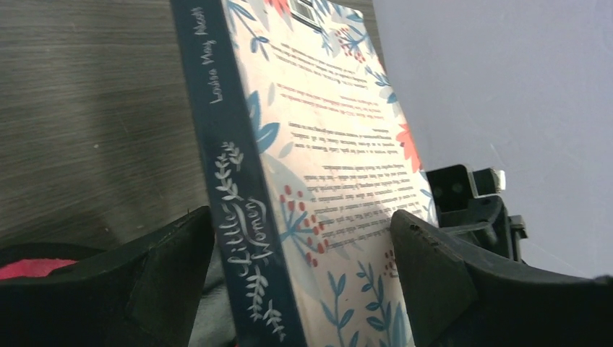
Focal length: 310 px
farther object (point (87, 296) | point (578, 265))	point (578, 265)
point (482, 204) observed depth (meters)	0.23
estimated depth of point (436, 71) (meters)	0.47
